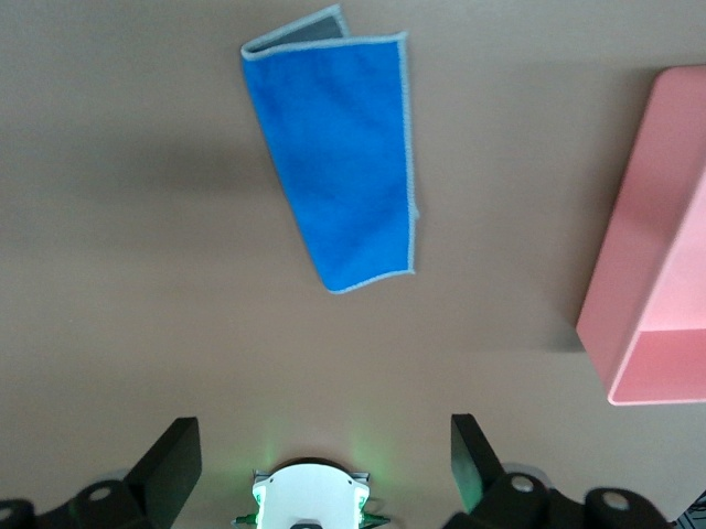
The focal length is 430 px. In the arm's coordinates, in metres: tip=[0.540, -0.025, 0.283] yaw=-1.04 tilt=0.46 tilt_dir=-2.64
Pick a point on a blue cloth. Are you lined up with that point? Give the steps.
Blue cloth: pixel (329, 93)
Spot straight below the gripper: (343, 168)
Gap right in the image ≈ -0.012 m
Gap up in the image ≈ 0.067 m
Image right, in the arm's axes = (cos(yaw), sin(yaw)) = (cos(-1.04), sin(-1.04)) = (0.506, -0.862)
Image up, in the arm's axes = (-sin(yaw), cos(yaw)) = (0.862, 0.506)
Move = gap right * image right + gap up * image up = -0.012 * (0.506, -0.862) + 0.067 * (0.862, 0.506) = (0.052, 0.044) m
Target = tip + move = (0.540, -0.025) + (0.052, 0.044) = (0.592, 0.019) m
Distance to move = sqrt(0.052^2 + 0.044^2) = 0.068 m
Lined up (within 0.02 m)? 0.068 >= 0.02, so no
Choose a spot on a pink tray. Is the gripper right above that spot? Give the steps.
Pink tray: pixel (643, 243)
Spot straight below the gripper: (343, 168)
Gap right in the image ≈ 0.267 m
Gap up in the image ≈ -0.050 m
Image right, in the arm's axes = (cos(yaw), sin(yaw)) = (cos(-1.04), sin(-1.04)) = (0.506, -0.862)
Image up, in the arm's axes = (-sin(yaw), cos(yaw)) = (0.862, 0.506)
Move = gap right * image right + gap up * image up = 0.267 * (0.506, -0.862) + (-0.050) * (0.862, 0.506) = (0.092, -0.255) m
Target = tip + move = (0.540, -0.025) + (0.092, -0.255) = (0.632, -0.280) m
Distance to move = sqrt(0.092^2 + (-0.255)^2) = 0.271 m
Lined up (within 0.02 m)? 0.271 >= 0.02, so no
